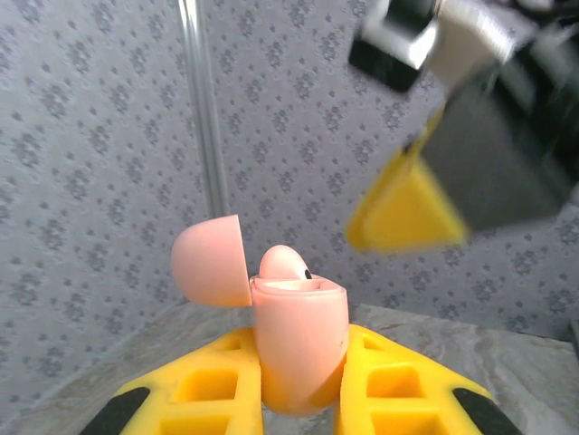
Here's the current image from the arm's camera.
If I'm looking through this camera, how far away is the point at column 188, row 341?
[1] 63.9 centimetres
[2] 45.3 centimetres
1
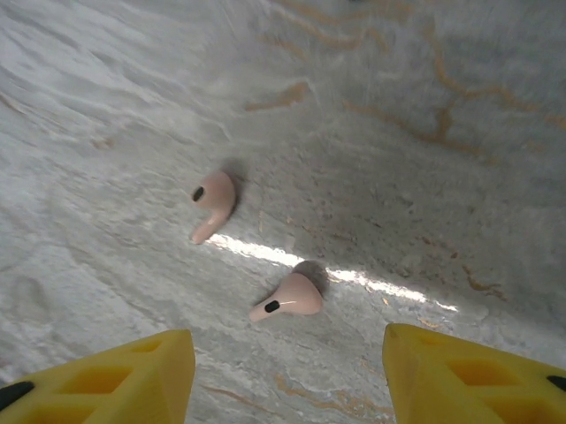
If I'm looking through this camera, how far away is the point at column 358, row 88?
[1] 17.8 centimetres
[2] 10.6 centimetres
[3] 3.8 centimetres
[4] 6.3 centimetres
2
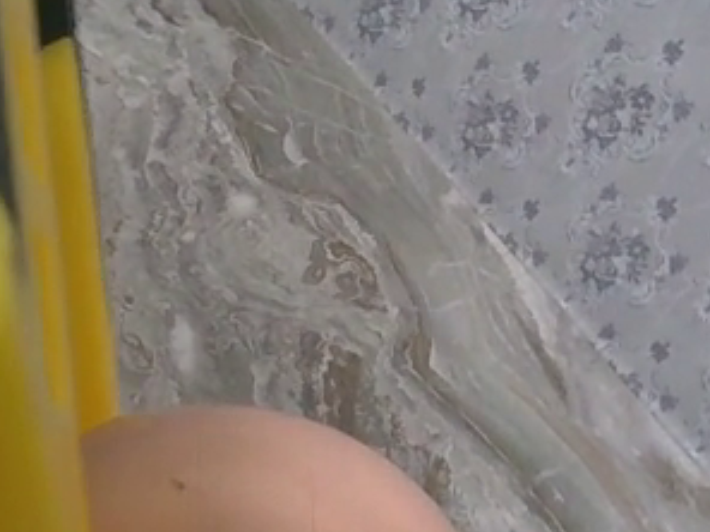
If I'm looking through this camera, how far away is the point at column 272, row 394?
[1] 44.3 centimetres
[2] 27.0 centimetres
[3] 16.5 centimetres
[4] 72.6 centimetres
1
